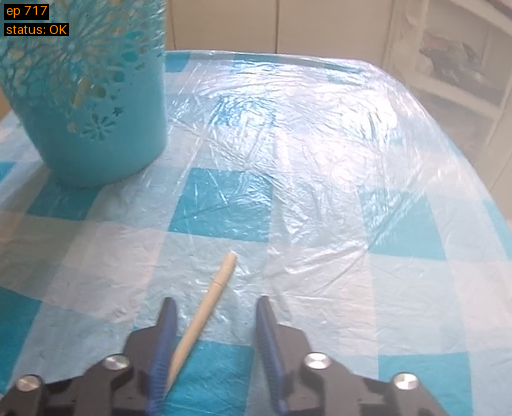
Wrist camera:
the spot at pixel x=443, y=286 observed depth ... 135 mm
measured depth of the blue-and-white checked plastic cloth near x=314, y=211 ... 170 mm
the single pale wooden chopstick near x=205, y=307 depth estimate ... 124 mm
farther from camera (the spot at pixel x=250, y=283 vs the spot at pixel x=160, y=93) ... the spot at pixel x=160, y=93
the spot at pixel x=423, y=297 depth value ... 131 mm
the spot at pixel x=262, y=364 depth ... 109 mm
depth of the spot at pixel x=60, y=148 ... 148 mm
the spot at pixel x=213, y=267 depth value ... 141 mm
